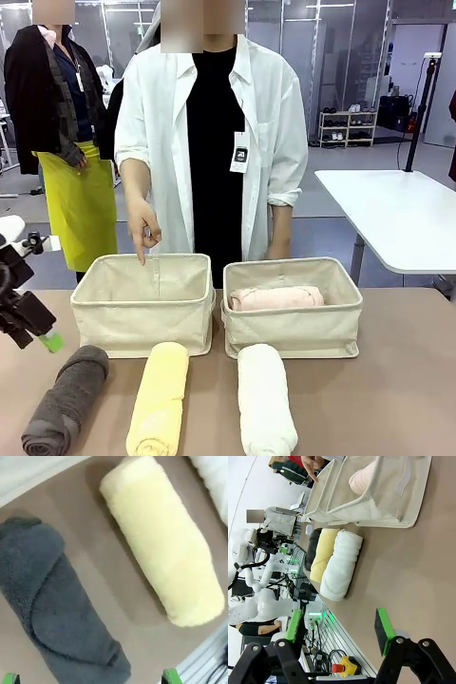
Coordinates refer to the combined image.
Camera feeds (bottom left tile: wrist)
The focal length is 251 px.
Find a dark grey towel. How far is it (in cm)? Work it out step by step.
Position in the image: (53, 611)
Opposite edges: (25, 630), (86, 594)
Size in the image = sqrt((86 - 25)^2 + (630 - 594)^2) = 71 px
Real size: about 6.9 cm
Distance from the camera = focal length * real size / size in the image = 251 * 6.9 / 71 = 24.4 cm
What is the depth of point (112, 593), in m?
0.32
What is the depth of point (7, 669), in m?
0.28
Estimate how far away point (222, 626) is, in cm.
57.0
